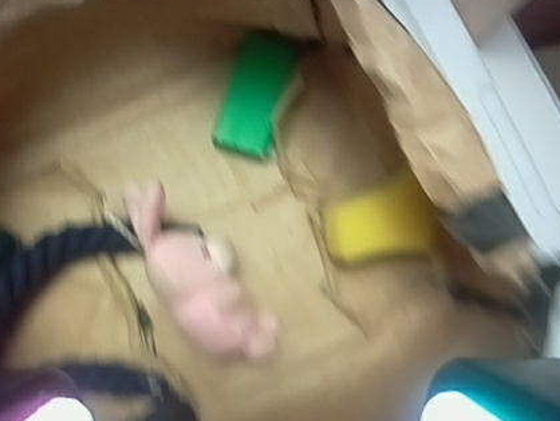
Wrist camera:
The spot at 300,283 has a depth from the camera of 24.0 centimeters.
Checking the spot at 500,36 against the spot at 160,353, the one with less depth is the spot at 160,353.
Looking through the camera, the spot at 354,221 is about 21.1 centimeters away.
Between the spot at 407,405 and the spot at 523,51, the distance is 22.4 centimeters.
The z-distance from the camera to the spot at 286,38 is 24.0 centimeters.
